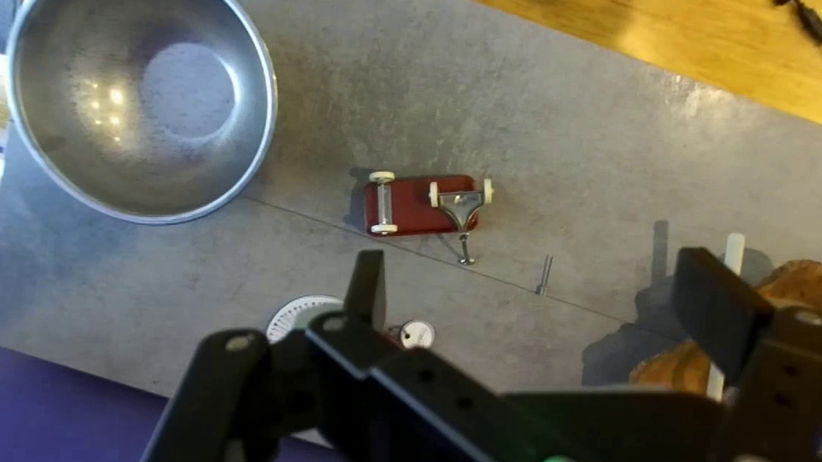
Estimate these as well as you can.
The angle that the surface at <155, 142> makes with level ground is 21 degrees.
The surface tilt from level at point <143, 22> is 31 degrees.
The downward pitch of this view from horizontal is 75 degrees.
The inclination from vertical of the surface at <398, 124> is 90 degrees.
